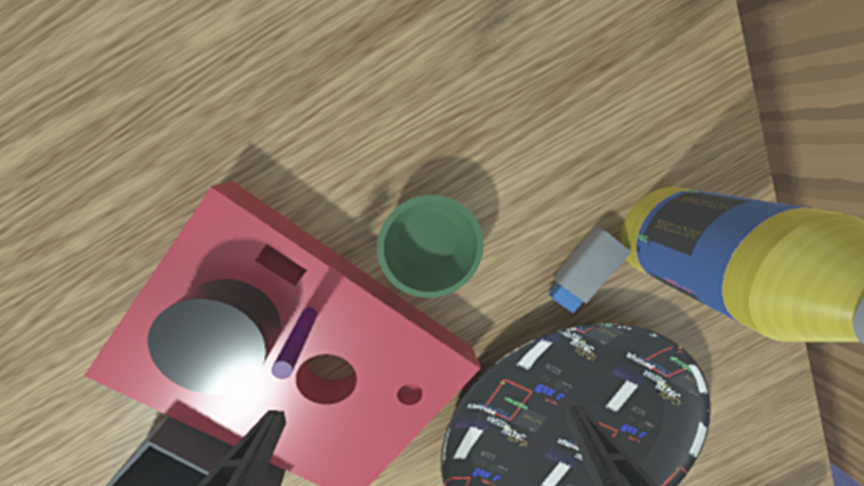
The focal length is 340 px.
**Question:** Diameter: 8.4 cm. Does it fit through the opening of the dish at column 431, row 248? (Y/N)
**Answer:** N

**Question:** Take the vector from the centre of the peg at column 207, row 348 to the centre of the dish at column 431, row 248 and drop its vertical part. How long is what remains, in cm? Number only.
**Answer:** 11.3

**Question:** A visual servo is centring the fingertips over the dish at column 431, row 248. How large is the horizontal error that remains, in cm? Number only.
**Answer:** 1.9

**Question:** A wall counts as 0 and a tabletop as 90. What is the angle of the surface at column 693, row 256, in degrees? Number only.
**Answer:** 0

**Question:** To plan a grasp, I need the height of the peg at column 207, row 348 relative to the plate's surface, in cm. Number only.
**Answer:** 2.4

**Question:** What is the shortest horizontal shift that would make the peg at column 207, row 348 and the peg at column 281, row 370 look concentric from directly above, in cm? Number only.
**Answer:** 4.1

